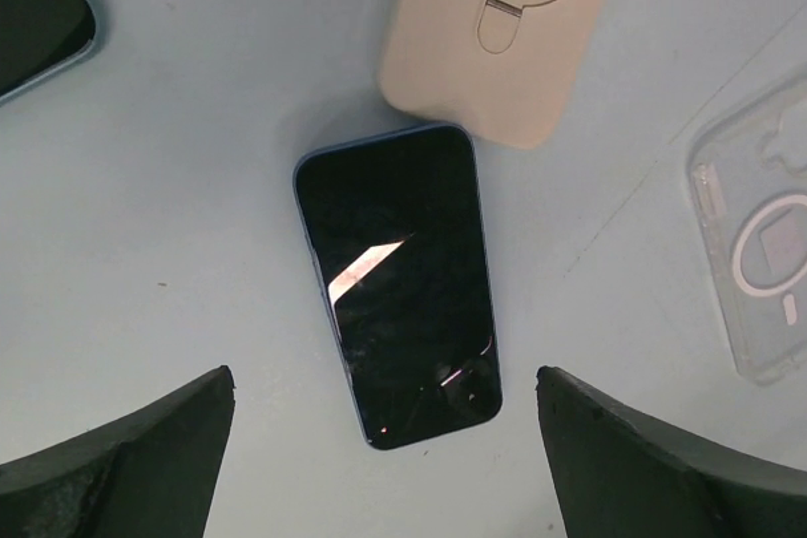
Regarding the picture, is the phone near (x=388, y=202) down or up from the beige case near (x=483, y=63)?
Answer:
down
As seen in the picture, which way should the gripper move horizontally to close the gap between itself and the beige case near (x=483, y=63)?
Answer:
right
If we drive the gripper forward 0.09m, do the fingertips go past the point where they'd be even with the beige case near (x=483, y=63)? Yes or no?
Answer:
no
